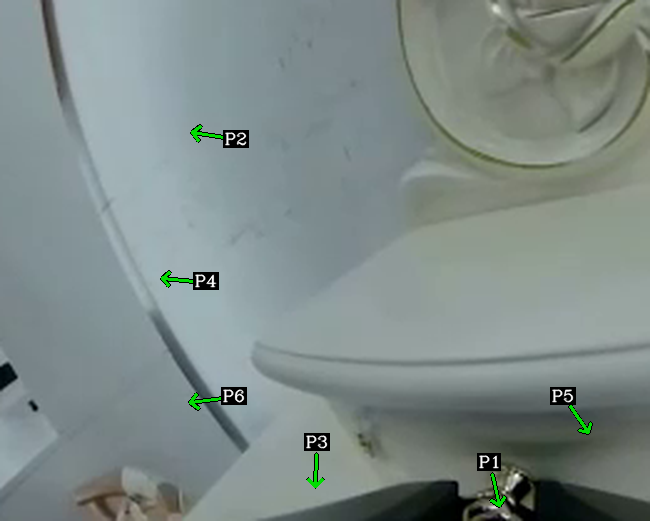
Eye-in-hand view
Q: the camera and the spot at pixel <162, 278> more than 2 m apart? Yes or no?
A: No.
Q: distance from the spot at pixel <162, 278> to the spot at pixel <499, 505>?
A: 0.671 m.
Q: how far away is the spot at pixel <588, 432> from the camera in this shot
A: 0.075 m.
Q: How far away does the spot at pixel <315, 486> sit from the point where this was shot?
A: 0.199 m.
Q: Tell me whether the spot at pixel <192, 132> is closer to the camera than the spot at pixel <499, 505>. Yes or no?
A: No.
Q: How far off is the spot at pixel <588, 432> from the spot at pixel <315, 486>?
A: 0.167 m.
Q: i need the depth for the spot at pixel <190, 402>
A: 0.758 m.
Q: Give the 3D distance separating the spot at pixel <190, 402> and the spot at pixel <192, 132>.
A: 0.517 m.
